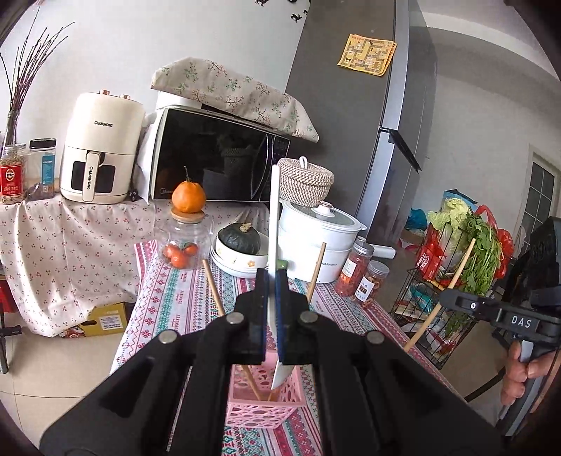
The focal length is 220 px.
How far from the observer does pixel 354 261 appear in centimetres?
51.3

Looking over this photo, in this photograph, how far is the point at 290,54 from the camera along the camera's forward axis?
35.70 inches

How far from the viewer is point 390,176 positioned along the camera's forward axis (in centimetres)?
70.7

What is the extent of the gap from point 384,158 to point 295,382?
72.8 centimetres

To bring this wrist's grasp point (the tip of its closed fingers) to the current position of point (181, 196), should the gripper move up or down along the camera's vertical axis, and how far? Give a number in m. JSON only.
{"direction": "up", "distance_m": 0.088}

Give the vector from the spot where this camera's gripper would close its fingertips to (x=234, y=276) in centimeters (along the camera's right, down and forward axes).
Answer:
(-8.9, 10.1, 38.0)

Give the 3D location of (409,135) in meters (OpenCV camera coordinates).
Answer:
(0.591, -0.365, 0.733)

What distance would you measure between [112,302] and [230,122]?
63.2cm

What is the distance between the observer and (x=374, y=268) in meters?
0.469

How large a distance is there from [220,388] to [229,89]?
2.010 feet

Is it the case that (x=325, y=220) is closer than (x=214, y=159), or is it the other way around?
(x=325, y=220)

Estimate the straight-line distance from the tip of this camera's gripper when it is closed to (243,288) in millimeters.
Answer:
369

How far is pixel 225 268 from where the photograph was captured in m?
0.491

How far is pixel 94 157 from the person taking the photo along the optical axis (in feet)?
1.163

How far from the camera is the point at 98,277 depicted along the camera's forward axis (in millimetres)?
476

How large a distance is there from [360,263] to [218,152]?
0.491 meters

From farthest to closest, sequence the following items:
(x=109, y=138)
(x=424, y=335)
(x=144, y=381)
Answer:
1. (x=424, y=335)
2. (x=109, y=138)
3. (x=144, y=381)

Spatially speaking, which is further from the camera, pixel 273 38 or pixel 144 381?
pixel 273 38

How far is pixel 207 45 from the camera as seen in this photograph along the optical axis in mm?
660

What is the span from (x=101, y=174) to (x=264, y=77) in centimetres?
85.8

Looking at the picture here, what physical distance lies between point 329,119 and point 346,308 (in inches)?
28.58

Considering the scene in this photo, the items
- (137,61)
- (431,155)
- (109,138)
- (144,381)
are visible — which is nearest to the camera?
(144,381)

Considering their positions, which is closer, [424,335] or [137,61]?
[424,335]

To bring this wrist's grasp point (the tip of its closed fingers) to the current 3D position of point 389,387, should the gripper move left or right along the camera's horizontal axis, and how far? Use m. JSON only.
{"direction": "right", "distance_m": 0.034}

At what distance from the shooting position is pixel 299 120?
0.691 meters

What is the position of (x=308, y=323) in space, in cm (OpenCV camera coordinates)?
(1.5, 4.0, 7.7)

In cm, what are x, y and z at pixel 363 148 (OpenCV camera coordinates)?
(34.5, -26.9, 72.2)
